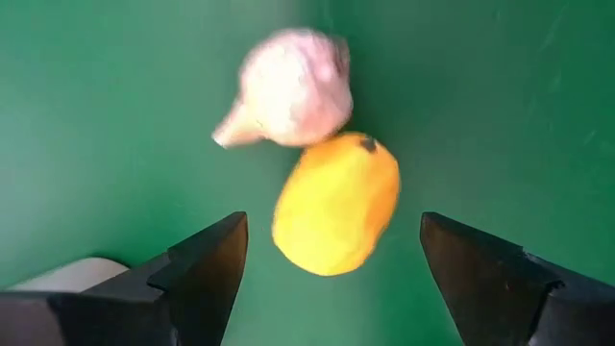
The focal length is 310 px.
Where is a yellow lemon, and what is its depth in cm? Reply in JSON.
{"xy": [336, 204], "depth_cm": 11.6}
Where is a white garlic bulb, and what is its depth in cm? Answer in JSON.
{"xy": [288, 91], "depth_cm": 10.6}
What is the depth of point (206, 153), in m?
0.154
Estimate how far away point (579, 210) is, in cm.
16.0
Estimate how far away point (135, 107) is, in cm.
14.5
